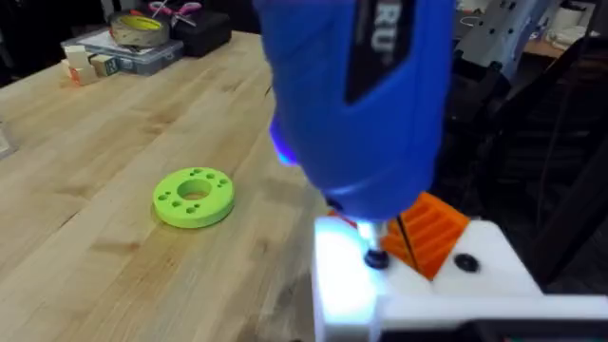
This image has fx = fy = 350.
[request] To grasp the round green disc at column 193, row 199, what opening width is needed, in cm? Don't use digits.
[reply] Eight centimetres
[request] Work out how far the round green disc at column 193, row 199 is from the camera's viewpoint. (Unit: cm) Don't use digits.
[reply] Forty centimetres
